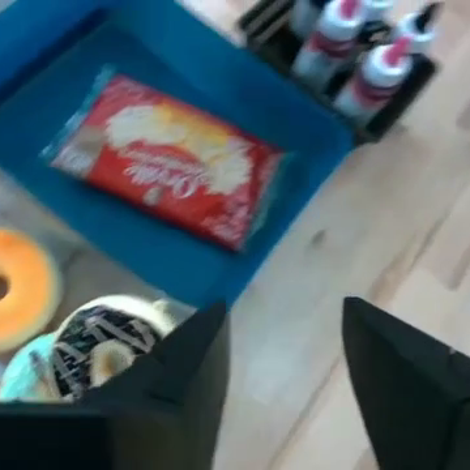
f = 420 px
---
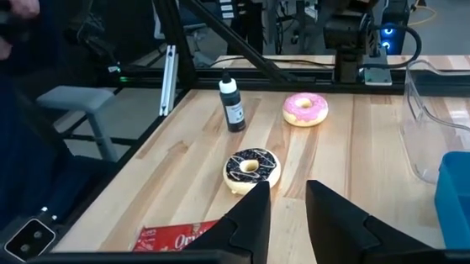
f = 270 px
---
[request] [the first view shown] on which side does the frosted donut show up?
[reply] left
